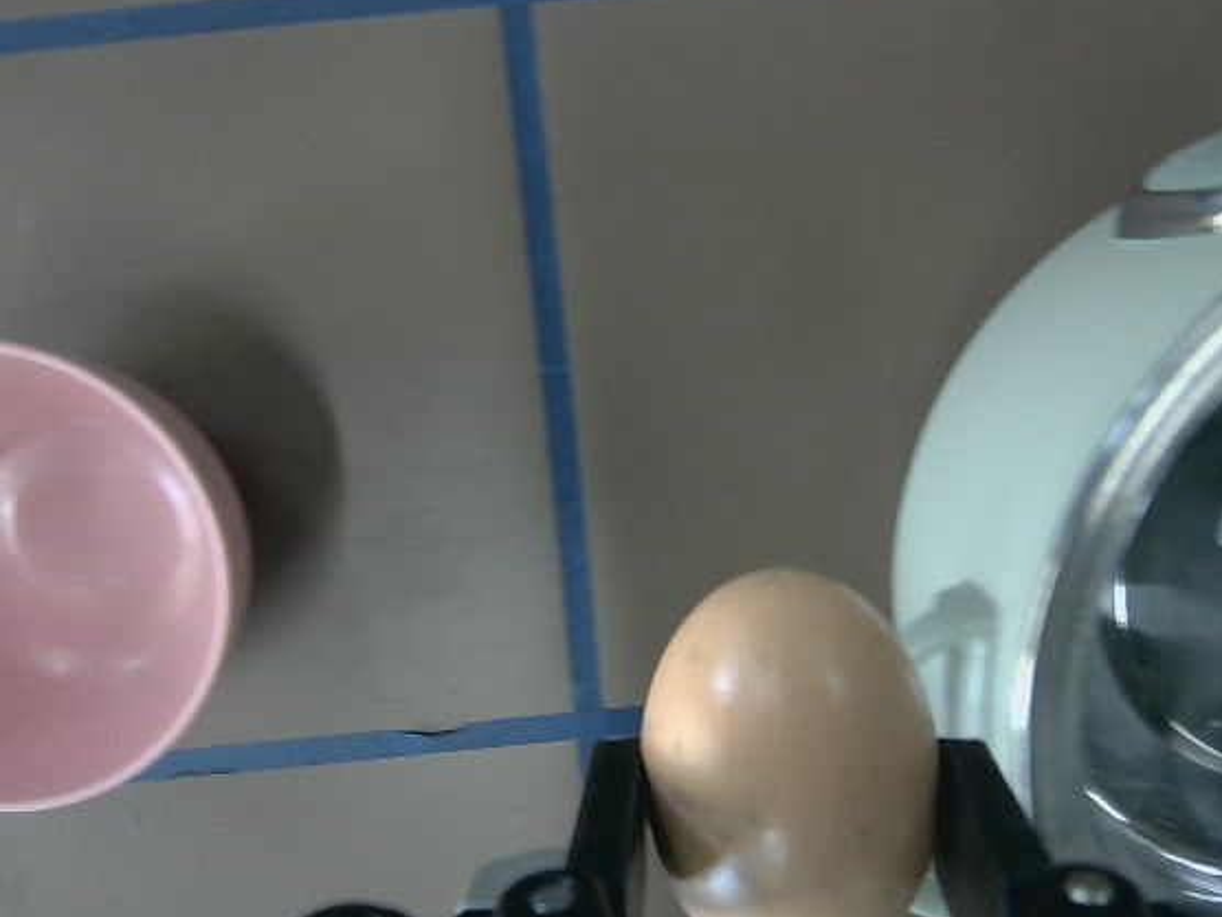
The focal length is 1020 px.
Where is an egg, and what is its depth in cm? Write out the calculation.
Pixel: (787, 748)
Opposite edges: (645, 764), (935, 764)
Size in pixels = 935 - 645 = 290 px
Real size ≈ 4.2 cm
Depth = focal length * real size / size in pixels = 1020 * 4.2 / 290 = 14.8 cm
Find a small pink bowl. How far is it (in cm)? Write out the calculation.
Pixel: (124, 535)
Opposite edges: (125, 381), (125, 779)
Size in pixels = 779 - 381 = 398 px
Real size ≈ 11.5 cm
Depth = focal length * real size / size in pixels = 1020 * 11.5 / 398 = 29.5 cm
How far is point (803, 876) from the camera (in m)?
0.14
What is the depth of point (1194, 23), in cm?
30.9
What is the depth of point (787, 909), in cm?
13.7
